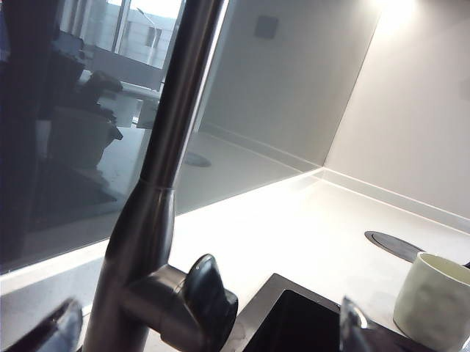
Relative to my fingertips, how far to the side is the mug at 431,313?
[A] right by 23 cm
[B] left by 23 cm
A
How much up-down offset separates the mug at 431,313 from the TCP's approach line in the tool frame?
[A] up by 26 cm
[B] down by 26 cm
B
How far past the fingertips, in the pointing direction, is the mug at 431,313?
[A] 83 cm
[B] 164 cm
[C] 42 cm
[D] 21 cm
D
